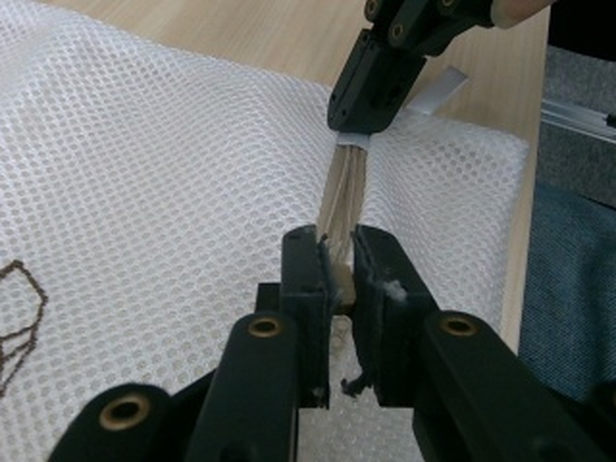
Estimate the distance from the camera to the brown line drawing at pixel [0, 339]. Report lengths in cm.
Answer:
12.7
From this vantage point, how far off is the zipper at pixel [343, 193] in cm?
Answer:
16.4
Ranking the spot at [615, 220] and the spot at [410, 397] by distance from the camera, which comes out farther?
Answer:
spot at [615, 220]
